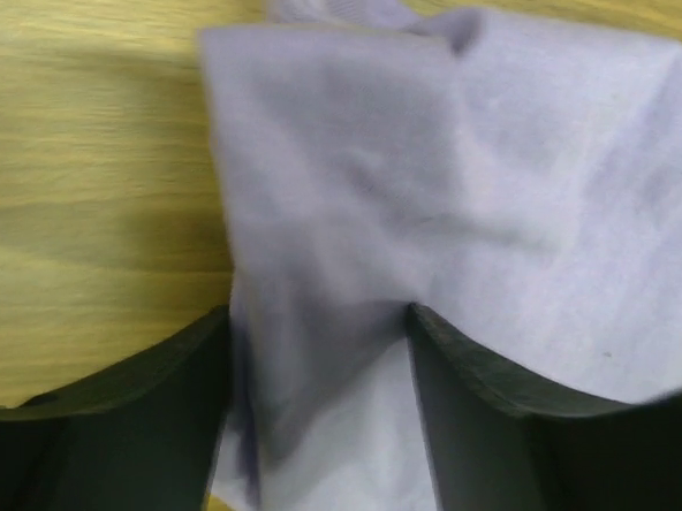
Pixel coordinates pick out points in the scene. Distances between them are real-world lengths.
The vector from the spot at 211,28 to the spot at 361,472 has a length of 0.158 meters.
The range from the camera to the spot at 278,184 is 0.127 meters.
The image puts the spot at 211,28 at a depth of 0.119 meters.
